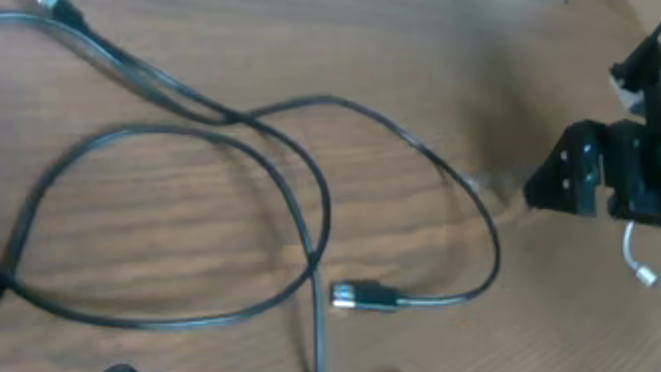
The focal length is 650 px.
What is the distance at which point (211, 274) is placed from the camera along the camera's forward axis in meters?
0.361

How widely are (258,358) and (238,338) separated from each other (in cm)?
1.5

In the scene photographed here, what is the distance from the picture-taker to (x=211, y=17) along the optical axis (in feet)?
1.450

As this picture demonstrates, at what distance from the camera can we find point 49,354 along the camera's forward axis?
30.4 cm

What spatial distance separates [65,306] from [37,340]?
0.018m

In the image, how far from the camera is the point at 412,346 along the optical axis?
1.343 ft

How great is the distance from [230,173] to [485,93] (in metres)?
0.284

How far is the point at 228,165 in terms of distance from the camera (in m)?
0.398

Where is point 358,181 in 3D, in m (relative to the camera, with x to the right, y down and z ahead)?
(0.021, -0.003, 0.448)

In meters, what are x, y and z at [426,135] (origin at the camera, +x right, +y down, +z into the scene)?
(0.077, -0.040, 0.510)

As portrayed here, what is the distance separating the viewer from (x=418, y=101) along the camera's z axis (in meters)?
0.525

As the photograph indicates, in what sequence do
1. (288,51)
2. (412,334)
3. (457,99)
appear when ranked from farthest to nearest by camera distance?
(457,99)
(288,51)
(412,334)

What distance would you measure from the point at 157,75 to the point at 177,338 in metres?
0.153

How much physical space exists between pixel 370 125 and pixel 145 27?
0.531 ft

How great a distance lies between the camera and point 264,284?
1.228ft

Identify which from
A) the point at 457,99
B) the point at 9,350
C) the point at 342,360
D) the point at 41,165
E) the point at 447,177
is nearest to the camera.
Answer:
the point at 9,350

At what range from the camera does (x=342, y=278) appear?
405 millimetres

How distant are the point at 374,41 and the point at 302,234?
0.661 ft

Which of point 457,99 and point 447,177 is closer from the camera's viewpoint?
point 447,177

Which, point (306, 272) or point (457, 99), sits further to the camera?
point (457, 99)

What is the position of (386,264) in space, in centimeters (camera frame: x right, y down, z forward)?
(3.8, 5.1, 42.9)

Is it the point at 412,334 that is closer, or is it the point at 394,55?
the point at 412,334

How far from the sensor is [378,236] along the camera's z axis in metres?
0.435
